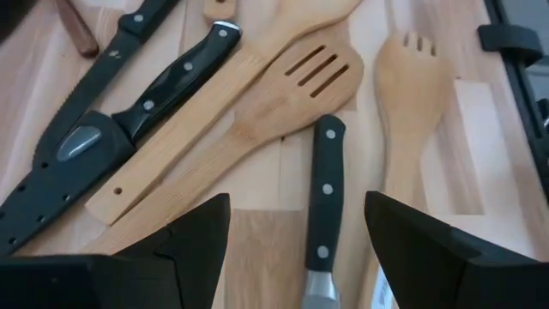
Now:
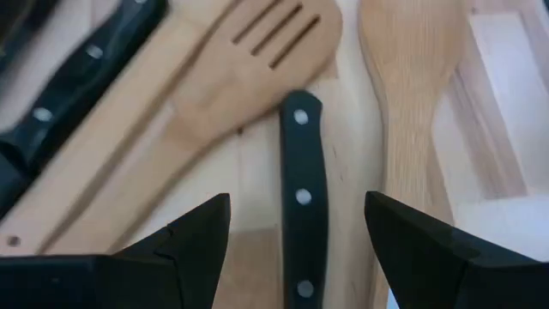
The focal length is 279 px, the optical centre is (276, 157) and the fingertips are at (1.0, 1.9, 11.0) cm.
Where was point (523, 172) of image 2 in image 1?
[483, 199]
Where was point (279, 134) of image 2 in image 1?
[312, 143]
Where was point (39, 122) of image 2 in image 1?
[145, 109]
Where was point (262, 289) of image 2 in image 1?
[287, 255]
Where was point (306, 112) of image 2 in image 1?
[334, 131]
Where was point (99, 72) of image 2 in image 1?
[188, 81]
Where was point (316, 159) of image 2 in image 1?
[338, 165]
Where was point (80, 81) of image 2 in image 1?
[175, 85]
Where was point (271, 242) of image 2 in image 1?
[298, 220]
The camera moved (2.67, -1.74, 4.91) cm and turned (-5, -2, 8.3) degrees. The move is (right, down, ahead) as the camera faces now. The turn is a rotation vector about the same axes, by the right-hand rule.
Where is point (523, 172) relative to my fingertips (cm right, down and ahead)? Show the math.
In image 1: (483, 199)
Lens distortion: small
Without the rotation = (483, 199) rotated by (5, 2, -8.3) degrees = (500, 144)
Disparity in y = 144 - 172 = -28 px
Pixels from centre = 144 - 157 = -13 px
Depth = (focal length * move down - pixels from centre * move ahead) / disparity = (279 * (-1.74) - (-13) * 4.91) / (-28) = (-485.46 - (-63.83)) / (-28) = -421.63 / (-28) = 15.1 cm
Right of the camera ≈ 13.6 cm
Down from the camera ≈ 0.9 cm
From the fingertips = (right, down, depth) - fingertips = (13.6, 0.9, 15.1) - (1.0, 1.9, 11.0) = (12.6, -1.0, 4.1) cm
Would the fingertips close on that exact spot? no
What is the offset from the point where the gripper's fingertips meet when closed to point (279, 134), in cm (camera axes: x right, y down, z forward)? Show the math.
In image 1: (312, 143)
Lens distortion: small
Without the rotation = (312, 143) rotated by (5, 2, -8.3) degrees = (318, 113)
Disparity in x = 318 - 279 = 39 px
Pixels from centre = 318 - 276 = 42 px
Depth = (focal length * move right - pixels from centre * move ahead) / disparity = (279 * 2.67 - 42 * 4.91) / 39 = (744.93 - 206.22) / 39 = 538.71 / 39 = 13.8 cm
Right of the camera = (x - centre x) * depth / focal length = (279 - 276) * 13.8 / 279 = 0.1 cm
Down from the camera = (y - centre y) * depth / focal length = (134 - 157) * 13.8 / 279 = -1.1 cm
From the fingertips = (right, down, depth) - fingertips = (0.1, -1.1, 13.8) - (1.0, 1.9, 11.0) = (-0.9, -3.0, 2.8) cm
Would the fingertips close on that exact spot? no
